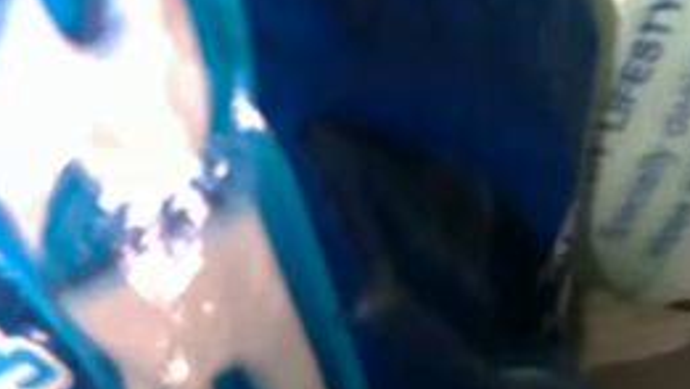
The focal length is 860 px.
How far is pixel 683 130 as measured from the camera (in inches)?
2.85

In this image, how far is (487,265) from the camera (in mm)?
67

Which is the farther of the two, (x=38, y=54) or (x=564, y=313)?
(x=564, y=313)

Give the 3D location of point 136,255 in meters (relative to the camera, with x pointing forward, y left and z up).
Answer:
(0.055, 0.013, -0.004)

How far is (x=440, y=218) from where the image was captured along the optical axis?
62mm

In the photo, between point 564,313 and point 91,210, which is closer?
point 91,210

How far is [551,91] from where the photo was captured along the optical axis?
0.220ft

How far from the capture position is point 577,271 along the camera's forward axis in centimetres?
8.4

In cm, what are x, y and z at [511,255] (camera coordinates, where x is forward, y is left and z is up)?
(6.8, -1.3, -0.5)

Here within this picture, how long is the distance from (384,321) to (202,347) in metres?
0.012

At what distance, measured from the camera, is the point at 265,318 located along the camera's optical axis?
5.6 centimetres

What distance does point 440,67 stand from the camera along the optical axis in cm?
6.1

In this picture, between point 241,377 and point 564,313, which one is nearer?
point 241,377

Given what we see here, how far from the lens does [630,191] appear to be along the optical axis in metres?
0.077

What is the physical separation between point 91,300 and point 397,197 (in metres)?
0.021

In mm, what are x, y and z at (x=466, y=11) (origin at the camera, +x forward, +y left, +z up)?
(61, -9, 13)

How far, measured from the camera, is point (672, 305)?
0.284ft

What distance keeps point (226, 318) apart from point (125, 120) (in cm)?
1.4

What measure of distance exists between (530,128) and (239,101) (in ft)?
0.082
